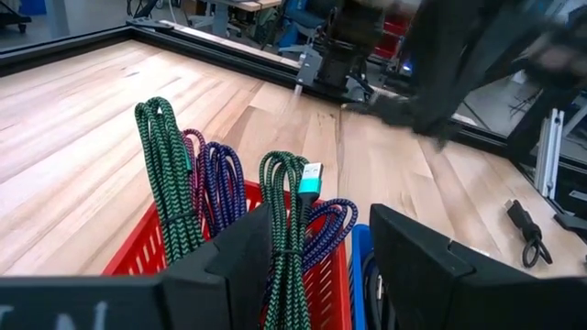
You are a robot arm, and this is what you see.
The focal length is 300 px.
TCP lateral offset to the blue basket at 361,233: Right by 3.3 cm
lateral correction for the red basket at 139,257: Left by 9.0 cm
approach-axis distance from the gripper tips to the red basket at 139,257: 2.9 cm
the blue basket at 361,233 forward separation from the jaw tips along the approach axis: 7.2 cm
the red basket at 139,257 up/down from approach axis (gripper frame): Down by 3.9 cm
